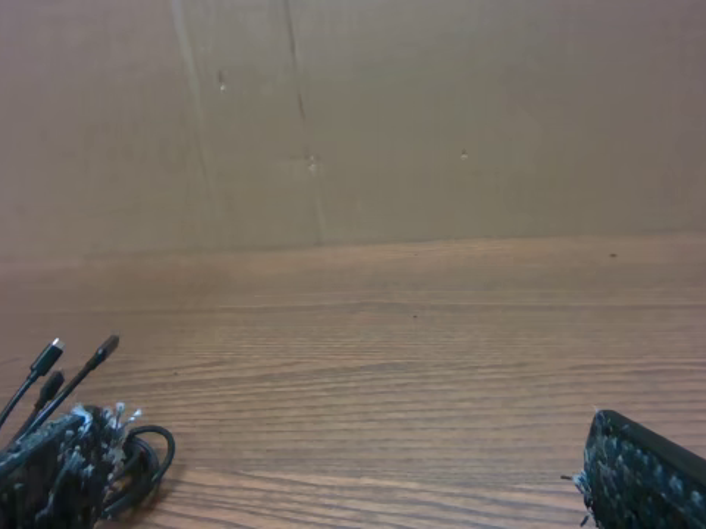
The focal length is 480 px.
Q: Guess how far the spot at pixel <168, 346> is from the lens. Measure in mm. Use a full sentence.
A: The camera sees the spot at pixel <168, 346> at a depth of 478mm.
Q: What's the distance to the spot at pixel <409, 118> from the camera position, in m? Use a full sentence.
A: The distance from the camera to the spot at pixel <409, 118> is 0.573m.
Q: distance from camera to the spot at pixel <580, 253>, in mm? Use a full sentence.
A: The distance between the lens and the spot at pixel <580, 253> is 552mm.
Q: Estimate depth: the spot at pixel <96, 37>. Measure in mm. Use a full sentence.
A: The spot at pixel <96, 37> is at a depth of 588mm.
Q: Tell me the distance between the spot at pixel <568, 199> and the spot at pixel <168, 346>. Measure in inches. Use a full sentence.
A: The real-world distance between the spot at pixel <568, 199> and the spot at pixel <168, 346> is approximately 19.3in.
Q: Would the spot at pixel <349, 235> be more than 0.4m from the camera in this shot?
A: Yep.
